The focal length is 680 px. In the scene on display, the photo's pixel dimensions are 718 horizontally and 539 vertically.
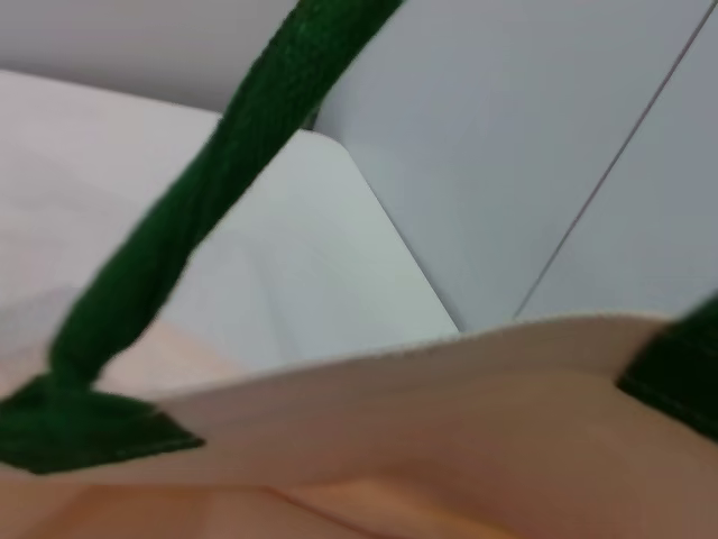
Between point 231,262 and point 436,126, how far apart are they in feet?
0.718

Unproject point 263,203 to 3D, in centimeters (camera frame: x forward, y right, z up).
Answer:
(57.3, -8.7, 5.7)

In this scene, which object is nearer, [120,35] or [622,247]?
[622,247]

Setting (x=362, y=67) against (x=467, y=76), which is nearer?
(x=467, y=76)

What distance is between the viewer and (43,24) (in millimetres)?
607

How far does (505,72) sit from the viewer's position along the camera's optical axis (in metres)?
0.507

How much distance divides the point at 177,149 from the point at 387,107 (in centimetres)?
20.6

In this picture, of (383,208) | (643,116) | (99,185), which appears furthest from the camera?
(383,208)

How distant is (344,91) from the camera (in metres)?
0.749

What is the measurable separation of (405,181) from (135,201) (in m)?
0.242

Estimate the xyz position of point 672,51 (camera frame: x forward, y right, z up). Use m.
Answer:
(0.375, 0.167, 0.120)

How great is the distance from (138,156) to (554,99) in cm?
32.6

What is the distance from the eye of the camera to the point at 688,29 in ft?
1.204

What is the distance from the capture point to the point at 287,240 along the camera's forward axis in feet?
1.772

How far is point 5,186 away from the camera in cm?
46.6

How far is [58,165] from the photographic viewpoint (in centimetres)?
50.7

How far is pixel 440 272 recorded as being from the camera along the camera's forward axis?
56.6cm

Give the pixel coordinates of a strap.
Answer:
[224,157]
